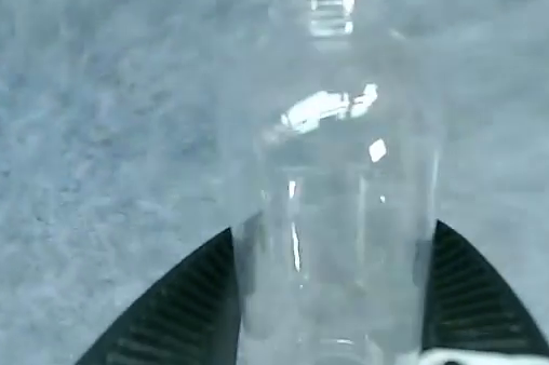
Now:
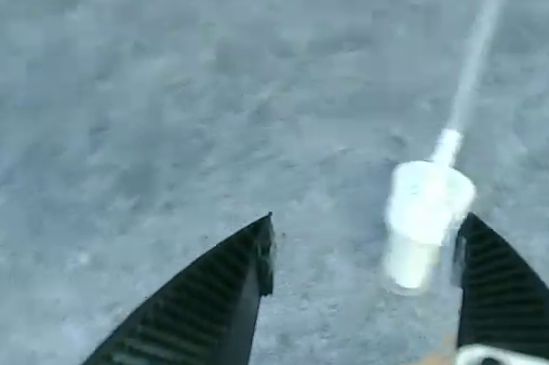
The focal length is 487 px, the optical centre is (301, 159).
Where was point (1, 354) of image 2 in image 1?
hidden
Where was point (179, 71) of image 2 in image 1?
[489, 41]
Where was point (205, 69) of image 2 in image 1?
[516, 44]
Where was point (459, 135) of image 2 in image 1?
out of view
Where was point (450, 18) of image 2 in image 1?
out of view
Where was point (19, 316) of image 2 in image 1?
hidden
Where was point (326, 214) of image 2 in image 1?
out of view
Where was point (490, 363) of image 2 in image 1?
on the gripper
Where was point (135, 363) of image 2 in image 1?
on the gripper
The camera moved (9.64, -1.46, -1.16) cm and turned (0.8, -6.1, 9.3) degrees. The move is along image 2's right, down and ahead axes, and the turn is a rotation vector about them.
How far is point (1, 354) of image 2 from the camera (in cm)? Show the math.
Same point in image 1: hidden, so can't triangulate
Depth ≈ 19.7 cm
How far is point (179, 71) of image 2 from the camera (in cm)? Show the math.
Same point in image 1: (489, 41)
Lens distortion: small
Without the rotation = (489, 41) rotated by (-0.8, 6.1, -9.3) degrees = (528, 9)
Disparity in x = 528 - 179 = 349 px
Pixels from centre = 528 - 301 = 227 px
Depth = (focal length * move right - pixels from centre * move ahead) / disparity = (487 * 9.64 - 227 * (-1.16)) / 349 = (4694.68 - (-263.32)) / 349 = 4958 / 349 = 14.2 cm
